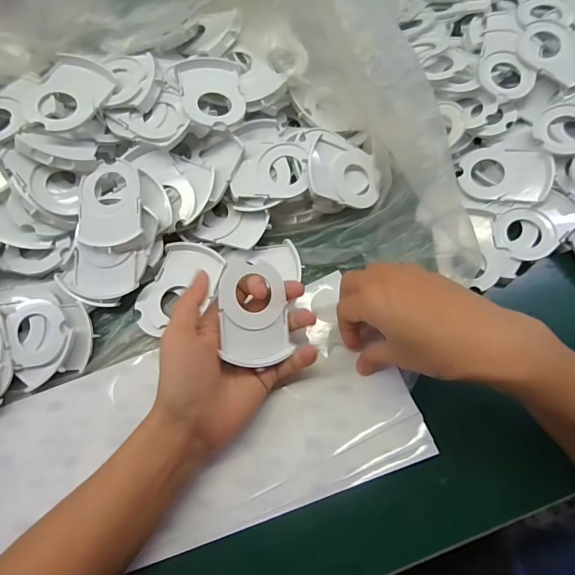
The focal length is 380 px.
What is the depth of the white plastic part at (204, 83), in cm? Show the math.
Endpoints: (181, 97), (244, 97)
Actual size ≈ 5.6 cm
Size in pixels = 244 - 181 = 63 px
Depth = focal length × actual size / size in pixels = 380 × 5.6 / 63 = 33.8 cm
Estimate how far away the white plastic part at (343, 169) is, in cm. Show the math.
Endpoints: (342, 137), (342, 205)
Actual size ≈ 6.2 cm
Size in pixels = 205 - 137 = 68 px
Depth = focal length × actual size / size in pixels = 380 × 6.2 / 68 = 34.6 cm
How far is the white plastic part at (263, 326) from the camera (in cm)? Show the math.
Endpoints: (257, 261), (256, 369)
Actual size ≈ 8.0 cm
Size in pixels = √((257 - 256)² + (369 - 261)²) = 108 px
Depth = focal length × actual size / size in pixels = 380 × 8.0 / 108 = 28.1 cm
